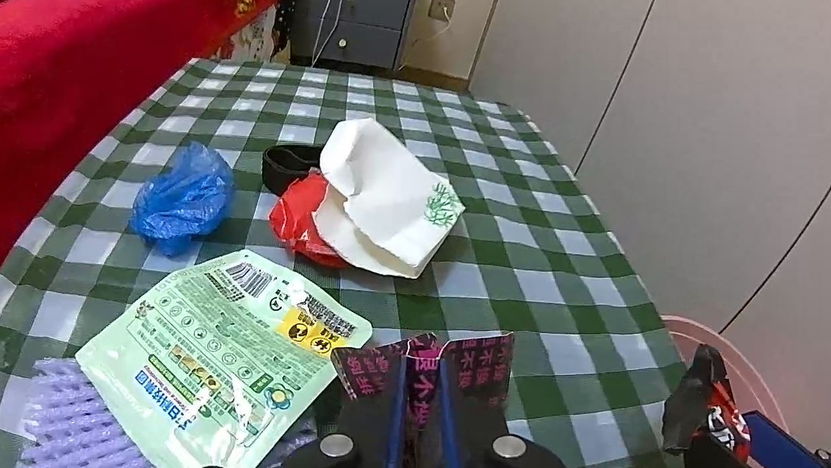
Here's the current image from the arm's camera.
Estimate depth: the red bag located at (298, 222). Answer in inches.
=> About 8.7 in from the camera.
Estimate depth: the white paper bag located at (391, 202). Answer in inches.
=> About 9.1 in from the camera.
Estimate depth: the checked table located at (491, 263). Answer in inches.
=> About 11.1 in from the camera.
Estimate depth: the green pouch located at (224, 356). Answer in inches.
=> About 6.0 in from the camera.
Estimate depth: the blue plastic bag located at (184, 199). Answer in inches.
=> About 8.3 in from the camera.
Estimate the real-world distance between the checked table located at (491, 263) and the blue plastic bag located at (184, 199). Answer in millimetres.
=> Approximately 205 mm.
